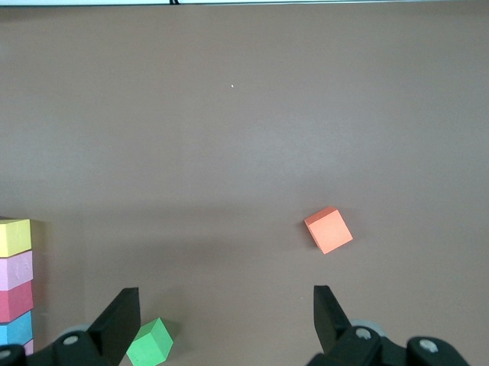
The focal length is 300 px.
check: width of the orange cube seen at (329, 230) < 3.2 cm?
No.
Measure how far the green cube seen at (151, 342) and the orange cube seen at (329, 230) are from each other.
Around 39.3 cm.
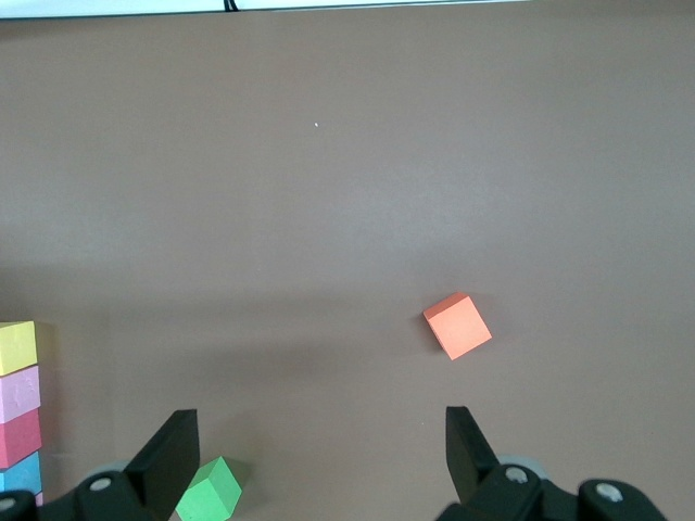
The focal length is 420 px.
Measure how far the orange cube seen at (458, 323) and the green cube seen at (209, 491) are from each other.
Around 39.5 cm.
